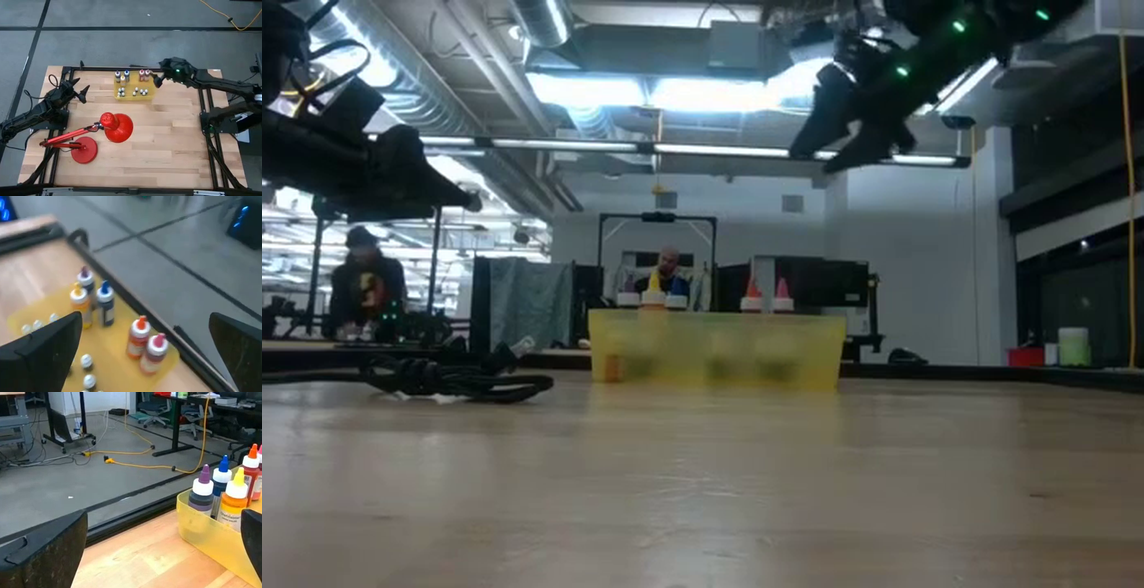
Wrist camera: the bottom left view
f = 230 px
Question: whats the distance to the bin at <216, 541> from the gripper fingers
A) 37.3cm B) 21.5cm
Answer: B)

